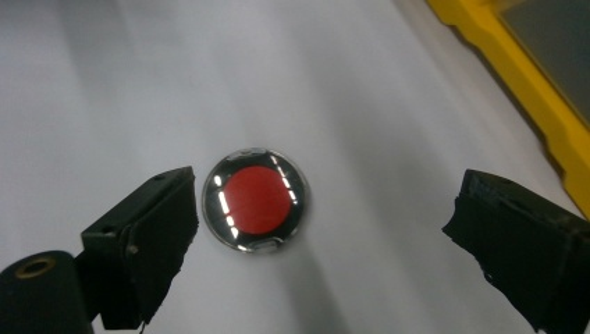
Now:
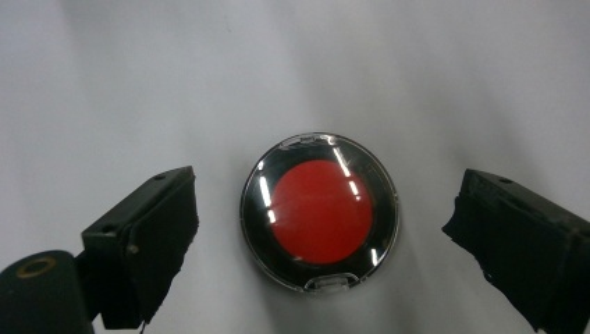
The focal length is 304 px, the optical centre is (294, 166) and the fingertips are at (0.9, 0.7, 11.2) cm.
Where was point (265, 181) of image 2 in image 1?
[217, 183]
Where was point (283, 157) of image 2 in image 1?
[229, 165]
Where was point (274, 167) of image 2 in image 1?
[223, 173]
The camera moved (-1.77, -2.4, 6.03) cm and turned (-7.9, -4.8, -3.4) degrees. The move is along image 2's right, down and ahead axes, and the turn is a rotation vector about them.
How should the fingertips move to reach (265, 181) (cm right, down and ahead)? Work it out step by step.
In image 1: (217, 183)
Lens distortion: small
Without the rotation = (217, 183) rotated by (7.9, 4.8, 3.4) degrees = (244, 137)
Disparity in y = 137 − 181 = -44 px
Pixels from centre = 137 − 166 = -29 px
Depth = (focal length × move down − pixels from centre × move ahead) / disparity = (304 × (-2.4) − (-29) × 6.03) / (-44) = (-729.6 − (-174.87)) / (-44) = -554.73 / (-44) = 12.6 cm
Right of the camera = (x − centre x) × depth / focal length = (265 − 294) × 12.6 / 304 = -1.2 cm
Down from the camera = (y − centre y) × depth / focal length = (181 − 166) × 12.6 / 304 = 0.6 cm
From the fingertips = (right, down, depth) − fingertips = (-1.2, 0.6, 12.6) − (0.9, 0.7, 11.2) = (-2.1, -0.1, 1.4) cm
Would closing now pinch that exact spot? maybe
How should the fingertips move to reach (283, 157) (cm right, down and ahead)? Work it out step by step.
In image 1: (229, 165)
Lens distortion: small
Without the rotation = (229, 165) rotated by (7.9, 4.8, 3.4) degrees = (256, 120)
Disparity in y = 120 − 157 = -37 px
Pixels from centre = 120 − 166 = -46 px
Depth = (focal length × move down − pixels from centre × move ahead) / disparity = (304 × (-2.4) − (-46) × 6.03) / (-37) = (-729.6 − (-277.38)) / (-37) = -452.22 / (-37) = 12.2 cm
Right of the camera = (x − centre x) × depth / focal length = (283 − 294) × 12.2 / 304 = -0.4 cm
Down from the camera = (y − centre y) × depth / focal length = (157 − 166) × 12.2 / 304 = -0.4 cm
From the fingertips = (right, down, depth) − fingertips = (-0.4, -0.4, 12.2) − (0.9, 0.7, 11.2) = (-1.3, -1.1, 1.0) cm
Would closing now pinch that exact spot? maybe
